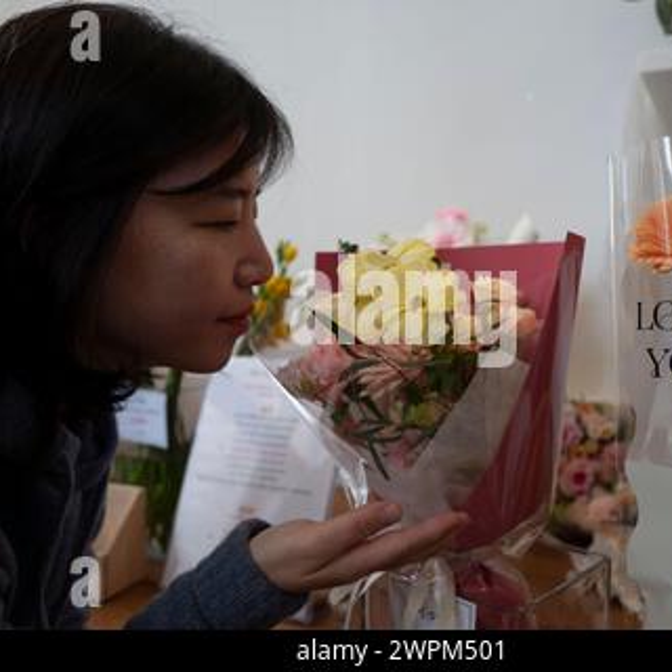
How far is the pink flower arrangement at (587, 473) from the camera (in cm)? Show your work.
Edge pixels: (602, 400), (586, 547)
Real size ≈ 19.6 cm
Apparent size = √((602 - 586)² + (547 - 400)²) = 148 px
Focal length ≈ 630 px
Depth = focal length × real size / apparent size = 630 × 19.6 / 148 = 83.4 cm
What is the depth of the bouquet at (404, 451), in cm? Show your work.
Edge pixels: (485, 244), (485, 629)
Real size ≈ 29.4 cm
Apparent size = 629 - 244 = 385 px
Depth = focal length × real size / apparent size = 630 × 29.4 / 385 = 48.1 cm
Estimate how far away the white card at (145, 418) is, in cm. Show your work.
Edge pixels: (143, 388), (143, 445)
Real size ≈ 8.2 cm
Apparent size = 445 - 388 = 57 px
Depth = focal length × real size / apparent size = 630 × 8.2 / 57 = 90.6 cm
